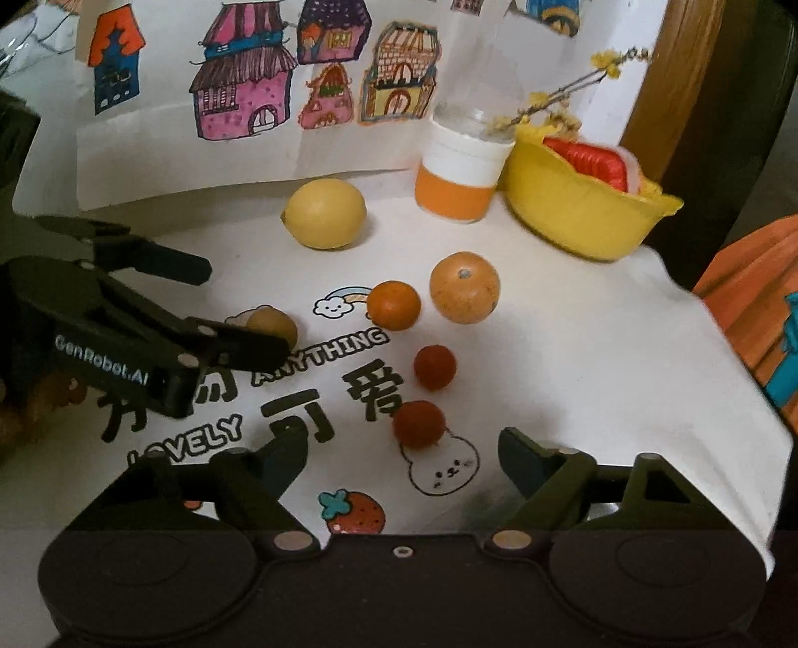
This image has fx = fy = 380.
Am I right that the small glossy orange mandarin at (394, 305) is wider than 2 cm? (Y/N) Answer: Y
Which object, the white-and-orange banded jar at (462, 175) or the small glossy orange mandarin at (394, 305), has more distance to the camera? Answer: The white-and-orange banded jar
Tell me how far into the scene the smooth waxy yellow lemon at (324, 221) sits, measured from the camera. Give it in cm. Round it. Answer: Approximately 25 cm
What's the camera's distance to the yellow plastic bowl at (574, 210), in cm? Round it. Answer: Approximately 31 cm
